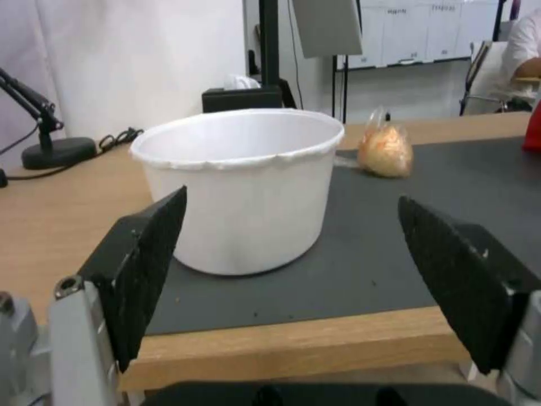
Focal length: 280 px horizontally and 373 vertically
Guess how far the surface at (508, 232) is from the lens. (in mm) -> Approximately 295 mm
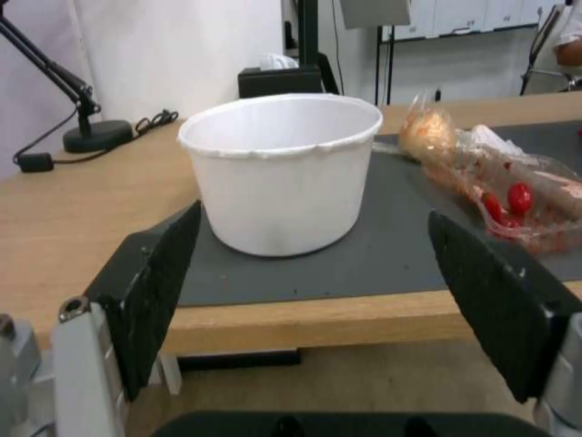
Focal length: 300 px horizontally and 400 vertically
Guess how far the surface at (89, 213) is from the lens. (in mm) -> Approximately 419 mm
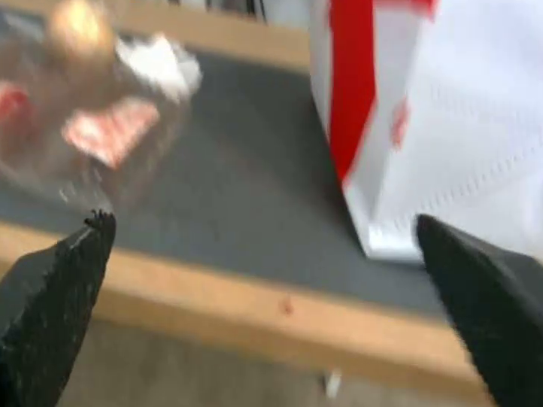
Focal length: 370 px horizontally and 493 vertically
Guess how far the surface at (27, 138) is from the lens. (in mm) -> Approximately 333 mm
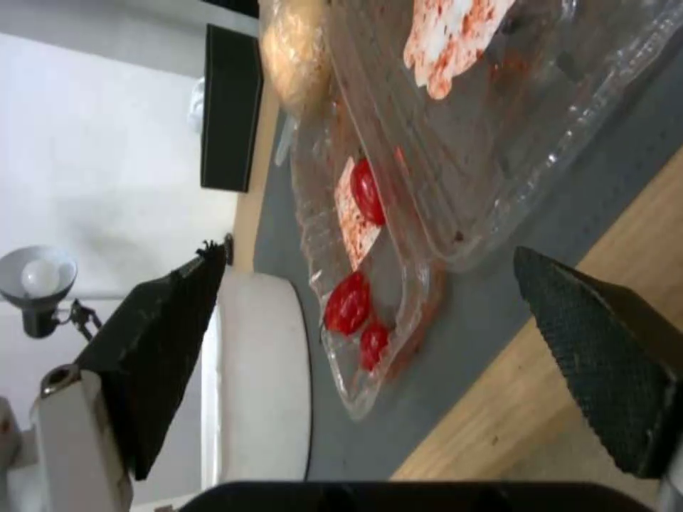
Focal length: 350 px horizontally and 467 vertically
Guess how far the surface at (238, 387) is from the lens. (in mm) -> Approximately 292 mm
